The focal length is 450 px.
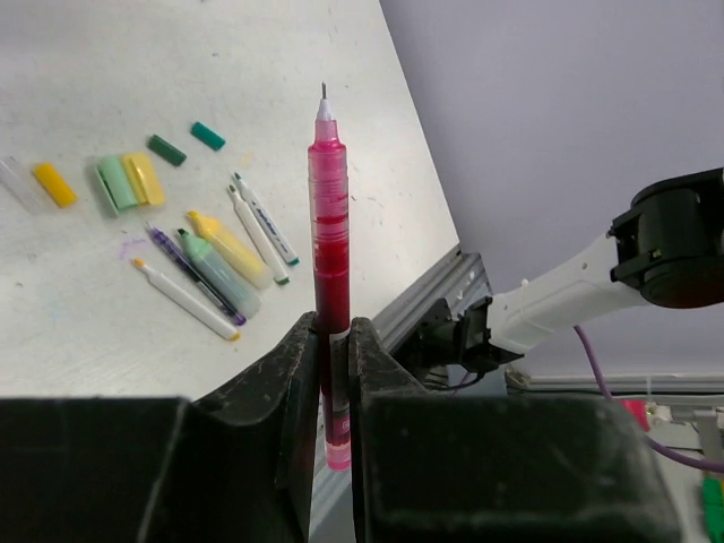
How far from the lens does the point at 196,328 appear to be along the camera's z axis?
0.38 meters

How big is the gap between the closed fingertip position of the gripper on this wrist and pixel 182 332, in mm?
262

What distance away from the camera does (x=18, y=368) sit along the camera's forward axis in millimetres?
279

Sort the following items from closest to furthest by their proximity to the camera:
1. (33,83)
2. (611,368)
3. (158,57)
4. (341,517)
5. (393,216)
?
(33,83)
(158,57)
(341,517)
(393,216)
(611,368)

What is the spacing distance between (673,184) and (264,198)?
373 mm

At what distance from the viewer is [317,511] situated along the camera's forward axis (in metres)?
0.45

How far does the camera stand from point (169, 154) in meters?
0.38

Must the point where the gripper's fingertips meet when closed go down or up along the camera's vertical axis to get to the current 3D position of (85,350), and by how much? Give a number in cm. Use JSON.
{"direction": "down", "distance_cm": 3.6}

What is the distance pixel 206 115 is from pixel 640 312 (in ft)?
2.46

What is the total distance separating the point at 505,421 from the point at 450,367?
0.70 metres

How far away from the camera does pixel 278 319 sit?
1.495 ft

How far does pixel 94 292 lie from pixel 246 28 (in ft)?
1.10

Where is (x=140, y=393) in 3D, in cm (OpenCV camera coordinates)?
(-16.2, 8.9, 33.6)

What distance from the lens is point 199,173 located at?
16.11 inches

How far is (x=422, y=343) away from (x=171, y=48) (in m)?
0.47

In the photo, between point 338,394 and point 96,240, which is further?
point 96,240

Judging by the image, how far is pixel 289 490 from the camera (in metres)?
0.07

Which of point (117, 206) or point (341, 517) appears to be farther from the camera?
point (341, 517)

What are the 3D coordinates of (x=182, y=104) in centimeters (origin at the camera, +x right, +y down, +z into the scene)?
(-15.7, -15.8, 40.7)

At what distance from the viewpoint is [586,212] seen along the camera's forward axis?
2.449ft

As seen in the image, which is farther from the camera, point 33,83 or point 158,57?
point 158,57

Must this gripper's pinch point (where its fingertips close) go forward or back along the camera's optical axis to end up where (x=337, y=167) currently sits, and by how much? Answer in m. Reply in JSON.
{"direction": "back", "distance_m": 0.041}

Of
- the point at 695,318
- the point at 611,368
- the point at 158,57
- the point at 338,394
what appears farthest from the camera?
the point at 611,368

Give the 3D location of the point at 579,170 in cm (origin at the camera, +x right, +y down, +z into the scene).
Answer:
(37.3, -17.4, 72.6)

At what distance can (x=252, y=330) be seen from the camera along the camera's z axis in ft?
1.40

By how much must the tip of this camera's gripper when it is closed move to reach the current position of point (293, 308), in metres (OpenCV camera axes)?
(-0.059, 0.018, 0.325)

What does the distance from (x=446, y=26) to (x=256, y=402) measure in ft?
2.68
